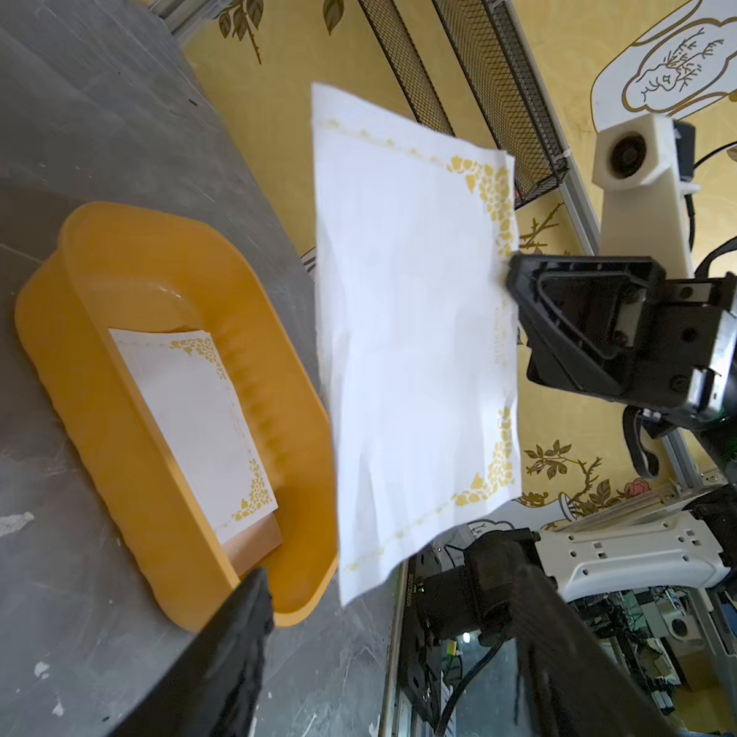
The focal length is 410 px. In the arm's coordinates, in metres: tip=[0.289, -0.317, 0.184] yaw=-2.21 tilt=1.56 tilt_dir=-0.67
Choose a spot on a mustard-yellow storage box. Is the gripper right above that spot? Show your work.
Mustard-yellow storage box: pixel (101, 408)
Spot straight below the gripper: left of the picture
Error right in the picture ≈ -0.050 m, after correcting for the viewing angle (in raw pixels, the point is right of the landing spot)
Error up in the picture ≈ 0.105 m
Picture right, in the arm's axes = (cos(yaw), sin(yaw)) = (cos(-2.21), sin(-2.21)) = (-0.597, -0.803)
Picture up, in the arm's axes = (-sin(yaw), cos(yaw)) = (0.803, -0.597)
Move = error right · picture right + error up · picture up = -0.050 · (-0.597, -0.803) + 0.105 · (0.803, -0.597) = (0.114, -0.023) m
Goal = tip + move = (0.289, -0.317) + (0.114, -0.023) = (0.403, -0.340) m
Distance to move = √(0.114² + (-0.023)²) = 0.116 m
Lined up (within 0.02 m)? 0.116 ≥ 0.02, so no
